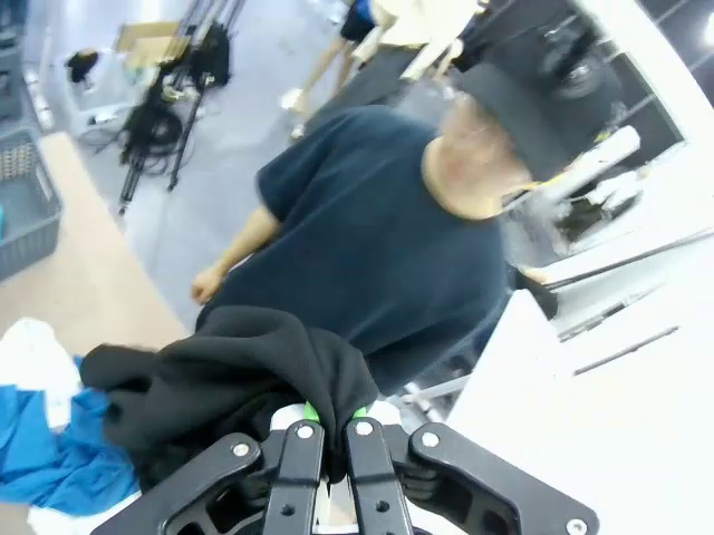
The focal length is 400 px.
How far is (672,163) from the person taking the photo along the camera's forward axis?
14.136ft

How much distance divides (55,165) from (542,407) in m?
1.65

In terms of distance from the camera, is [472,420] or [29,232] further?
[472,420]

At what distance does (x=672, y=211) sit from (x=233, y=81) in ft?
13.03

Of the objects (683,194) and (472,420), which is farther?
(683,194)

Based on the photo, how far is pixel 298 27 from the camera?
3.44 metres

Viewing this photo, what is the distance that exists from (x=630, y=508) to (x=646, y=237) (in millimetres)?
2315

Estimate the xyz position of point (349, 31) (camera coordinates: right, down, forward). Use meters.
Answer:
(-0.046, -1.554, 2.218)

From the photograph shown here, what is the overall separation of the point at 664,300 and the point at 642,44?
4.33 metres

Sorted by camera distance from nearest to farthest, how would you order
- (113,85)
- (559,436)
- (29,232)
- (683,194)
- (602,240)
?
(29,232)
(559,436)
(113,85)
(683,194)
(602,240)

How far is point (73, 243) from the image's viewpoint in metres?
0.63

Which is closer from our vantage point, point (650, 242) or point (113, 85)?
point (113, 85)

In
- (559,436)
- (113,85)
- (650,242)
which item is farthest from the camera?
(650,242)

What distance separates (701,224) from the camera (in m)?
2.25

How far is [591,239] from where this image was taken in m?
4.70

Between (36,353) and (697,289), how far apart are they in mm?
3229

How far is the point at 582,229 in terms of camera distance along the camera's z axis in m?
4.80

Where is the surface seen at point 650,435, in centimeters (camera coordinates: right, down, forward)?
(145.2, 77.4, 151.0)

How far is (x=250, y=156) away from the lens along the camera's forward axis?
2.29 metres

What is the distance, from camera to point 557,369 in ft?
5.04

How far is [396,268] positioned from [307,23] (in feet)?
13.17

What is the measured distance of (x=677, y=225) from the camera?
2488mm

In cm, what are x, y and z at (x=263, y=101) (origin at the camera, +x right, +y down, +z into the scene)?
(-65.5, -124.2, 260.8)
